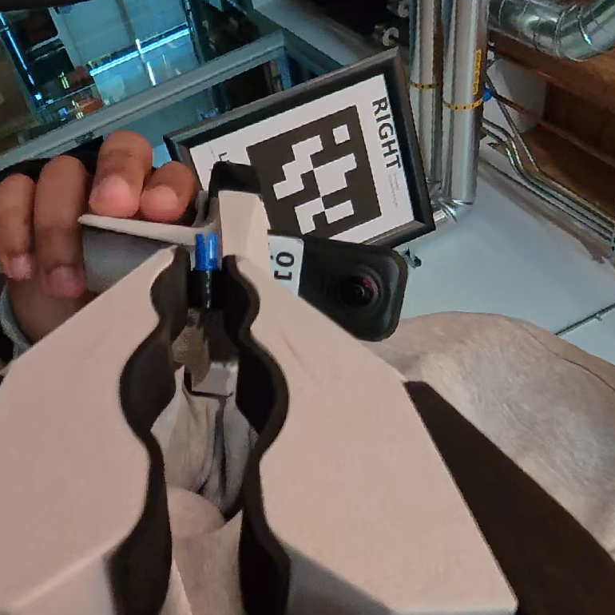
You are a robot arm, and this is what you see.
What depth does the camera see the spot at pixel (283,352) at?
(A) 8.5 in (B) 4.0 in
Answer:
B
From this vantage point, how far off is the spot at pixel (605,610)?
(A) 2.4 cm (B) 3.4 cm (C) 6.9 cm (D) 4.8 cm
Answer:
C
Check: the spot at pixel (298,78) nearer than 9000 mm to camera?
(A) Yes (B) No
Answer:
A
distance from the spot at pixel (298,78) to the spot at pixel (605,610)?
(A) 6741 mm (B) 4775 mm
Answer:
B
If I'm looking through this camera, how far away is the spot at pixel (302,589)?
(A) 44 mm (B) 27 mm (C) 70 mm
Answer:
C
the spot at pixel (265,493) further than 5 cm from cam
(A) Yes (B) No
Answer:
A
